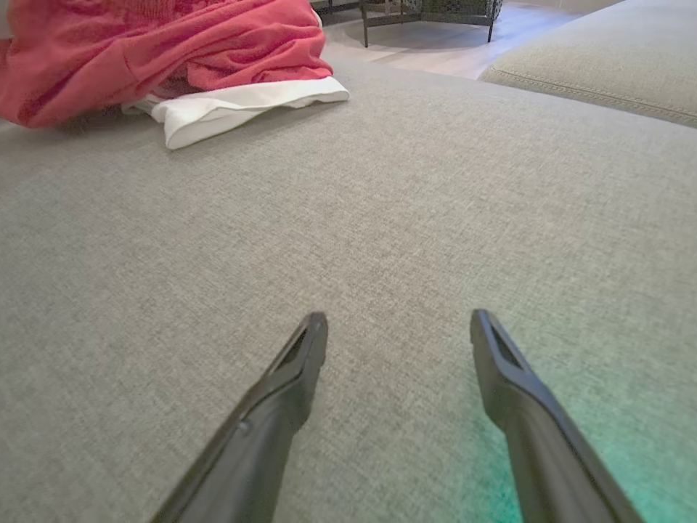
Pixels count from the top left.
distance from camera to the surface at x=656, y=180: 16.0 cm
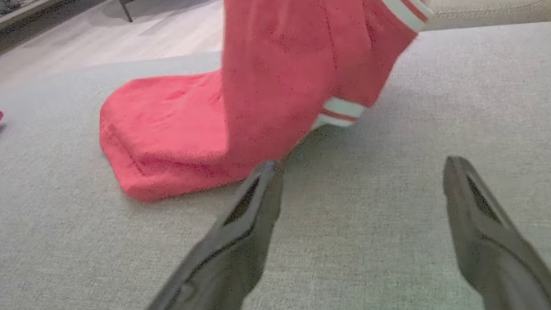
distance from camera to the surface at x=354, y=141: 27.7 cm
